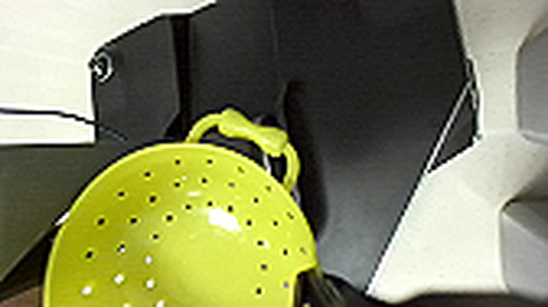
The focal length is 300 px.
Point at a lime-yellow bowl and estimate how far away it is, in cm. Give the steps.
Location: (181, 236)
Endpoints: (73, 207), (298, 207)
Size in the image = 298 − 73 = 225 px
Actual size ≈ 11.9 cm
Distance from the camera = focal length × actual size / size in the image = 300 × 11.9 / 225 = 15.9 cm
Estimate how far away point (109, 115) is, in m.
0.575
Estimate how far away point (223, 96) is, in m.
0.509
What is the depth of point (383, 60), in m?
0.379
